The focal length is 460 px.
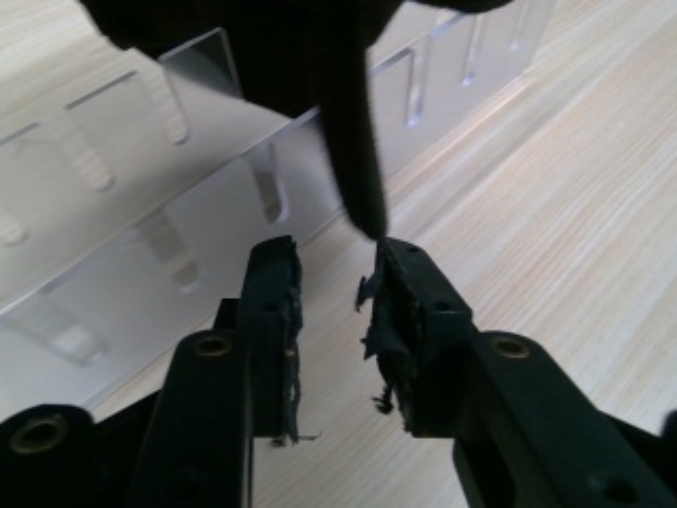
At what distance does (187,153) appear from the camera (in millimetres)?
200

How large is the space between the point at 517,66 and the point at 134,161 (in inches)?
8.12

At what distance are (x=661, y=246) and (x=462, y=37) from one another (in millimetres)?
123

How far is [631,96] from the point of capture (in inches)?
10.27

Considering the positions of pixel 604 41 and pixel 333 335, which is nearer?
pixel 333 335

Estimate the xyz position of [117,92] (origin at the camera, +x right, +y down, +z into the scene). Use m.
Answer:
(-0.080, -0.058, 0.158)

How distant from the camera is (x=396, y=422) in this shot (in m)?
0.166

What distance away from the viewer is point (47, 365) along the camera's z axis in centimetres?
10.5

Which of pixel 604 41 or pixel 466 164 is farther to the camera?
pixel 604 41

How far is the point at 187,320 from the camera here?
0.163 meters

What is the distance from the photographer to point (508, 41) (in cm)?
22.5

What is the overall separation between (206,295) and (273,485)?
0.069 meters

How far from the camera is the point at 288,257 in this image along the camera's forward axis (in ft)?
0.330

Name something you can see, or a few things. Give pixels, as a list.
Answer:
- clear slotted rack [111, 212]

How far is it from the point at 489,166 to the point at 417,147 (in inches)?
1.45

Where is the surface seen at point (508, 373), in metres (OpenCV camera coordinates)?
(0.024, 0.017, 0.068)

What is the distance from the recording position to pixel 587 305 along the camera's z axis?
0.192m

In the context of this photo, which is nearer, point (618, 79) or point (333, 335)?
point (333, 335)
